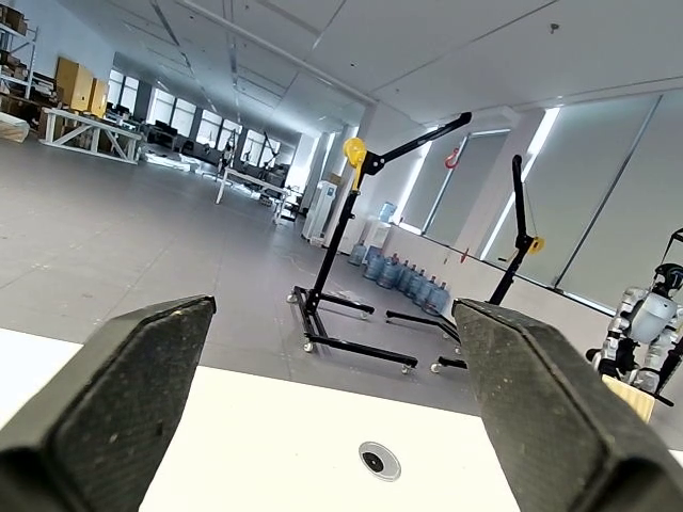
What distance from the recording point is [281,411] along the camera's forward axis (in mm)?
438

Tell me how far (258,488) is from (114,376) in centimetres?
33.0

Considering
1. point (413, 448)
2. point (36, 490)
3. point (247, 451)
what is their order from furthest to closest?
point (413, 448) → point (247, 451) → point (36, 490)

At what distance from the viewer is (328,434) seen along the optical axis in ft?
1.407

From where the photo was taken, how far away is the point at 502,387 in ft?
0.238

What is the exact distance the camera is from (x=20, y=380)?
329 millimetres

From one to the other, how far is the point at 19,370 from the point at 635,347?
7.886 feet

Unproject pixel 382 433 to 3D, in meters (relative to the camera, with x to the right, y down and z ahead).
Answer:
(0.060, 0.225, 0.473)

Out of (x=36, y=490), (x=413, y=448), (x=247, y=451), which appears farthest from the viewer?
(x=413, y=448)

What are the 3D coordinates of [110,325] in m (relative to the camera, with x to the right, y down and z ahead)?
(-0.047, 0.009, 0.066)

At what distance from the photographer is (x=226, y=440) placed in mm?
362

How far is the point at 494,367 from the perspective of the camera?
2.99 inches

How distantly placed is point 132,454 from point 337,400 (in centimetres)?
47.4

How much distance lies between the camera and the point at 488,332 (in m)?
0.080

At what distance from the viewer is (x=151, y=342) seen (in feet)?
0.220

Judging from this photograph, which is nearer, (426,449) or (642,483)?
(642,483)

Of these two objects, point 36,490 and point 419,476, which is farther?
point 419,476

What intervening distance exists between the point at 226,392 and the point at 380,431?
0.227 m

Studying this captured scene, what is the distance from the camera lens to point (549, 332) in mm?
68

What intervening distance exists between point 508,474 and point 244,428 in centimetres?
37.6

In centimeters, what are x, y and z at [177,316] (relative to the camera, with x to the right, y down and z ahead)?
(-3.9, 0.9, 7.7)

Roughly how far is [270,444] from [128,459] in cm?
36.0

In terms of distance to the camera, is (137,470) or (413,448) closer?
(137,470)
